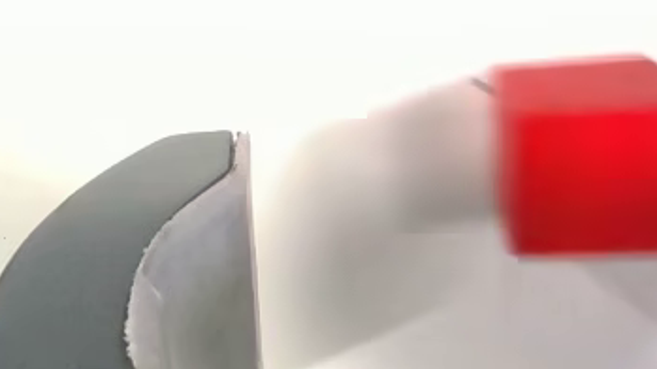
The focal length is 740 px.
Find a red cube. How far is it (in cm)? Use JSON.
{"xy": [592, 132], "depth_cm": 17.1}
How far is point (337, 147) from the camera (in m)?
0.227
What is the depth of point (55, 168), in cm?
25.0
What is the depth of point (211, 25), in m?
0.217
